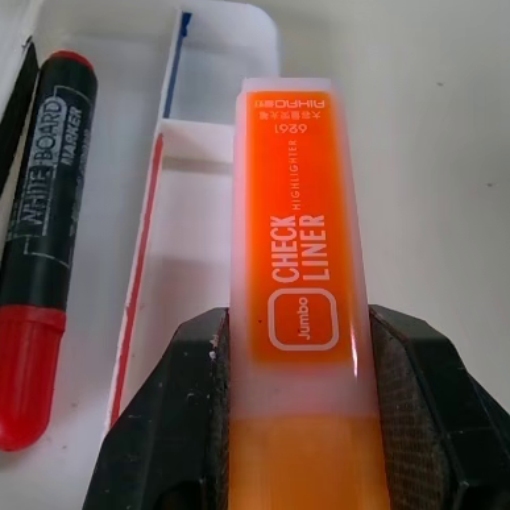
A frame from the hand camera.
Do you know how wide the red marker is? Answer in centimeters.
Answer: 1.7 cm.
Give me the range from the camera to the red marker.
A) 110.1 cm B) 55.0 cm C) 13.8 cm D) 27.5 cm
Answer: C
How far does the orange highlighter sit from the red marker?
A) 2.5 cm B) 1.4 cm C) 7.4 cm D) 4.3 cm
Answer: C
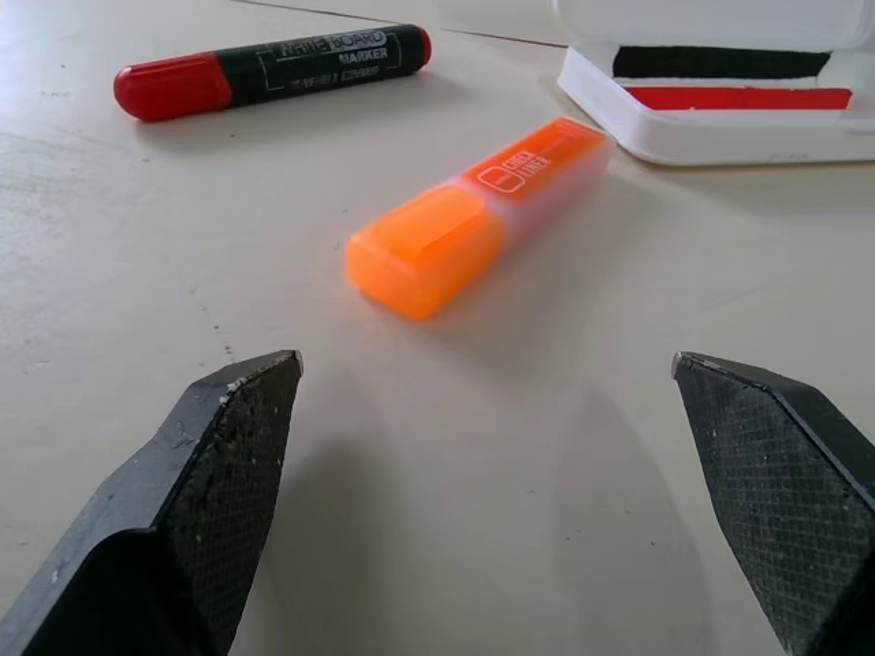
Do you know how wide the orange highlighter is?
A) 4.3 cm B) 2.5 cm
Answer: B
Give me the range from the camera to the orange highlighter.
A) 7.9 cm B) 14.0 cm C) 43.8 cm D) 24.8 cm
Answer: B
How far does the orange highlighter sit from the pencil case?
A) 22.0 cm B) 11.0 cm C) 2.7 cm D) 5.4 cm
Answer: B
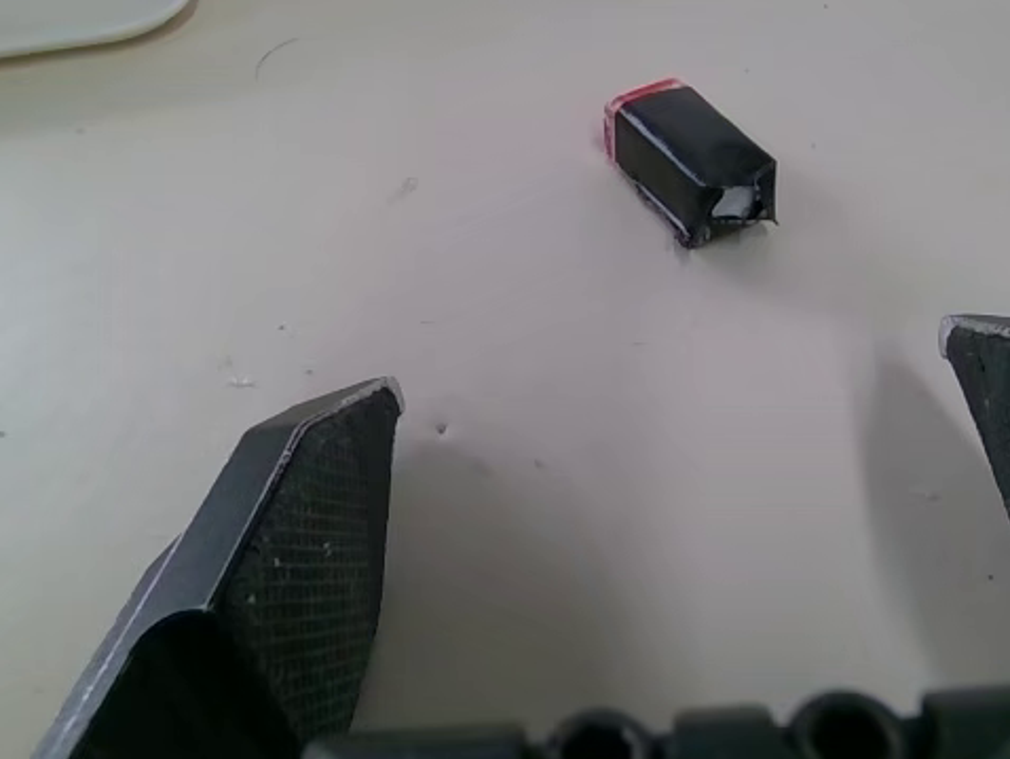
Do you know how wide the small black block is? Answer in centimeters.
Answer: 1.8 cm.
Give me the range from the camera to the small black block.
A) 22.6 cm B) 12.3 cm
Answer: B
